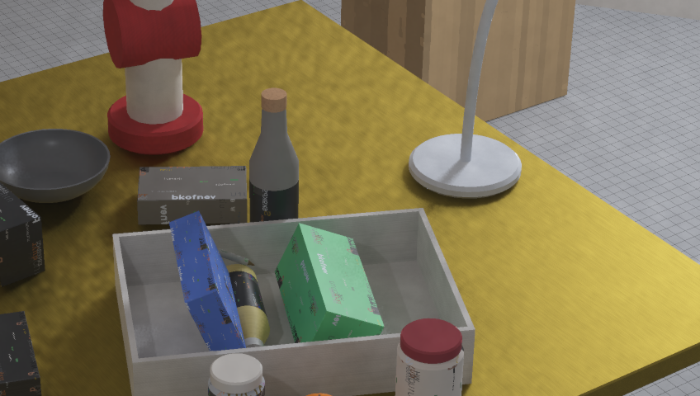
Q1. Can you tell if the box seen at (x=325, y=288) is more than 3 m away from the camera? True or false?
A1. False

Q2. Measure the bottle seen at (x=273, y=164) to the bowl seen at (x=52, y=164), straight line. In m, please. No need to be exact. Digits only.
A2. 0.4

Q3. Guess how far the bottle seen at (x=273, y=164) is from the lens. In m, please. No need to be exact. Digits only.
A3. 2.2

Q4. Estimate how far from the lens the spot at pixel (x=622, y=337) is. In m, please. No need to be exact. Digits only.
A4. 2.2

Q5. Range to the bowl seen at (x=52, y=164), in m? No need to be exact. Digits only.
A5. 2.5

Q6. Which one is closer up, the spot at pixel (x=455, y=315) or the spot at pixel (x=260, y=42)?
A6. spot at pixel (x=455, y=315)

